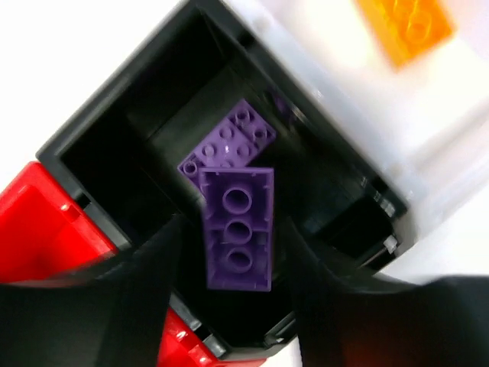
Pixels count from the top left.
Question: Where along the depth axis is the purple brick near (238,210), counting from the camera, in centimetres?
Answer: 14.3

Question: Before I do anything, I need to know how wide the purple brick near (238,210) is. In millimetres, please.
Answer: 34

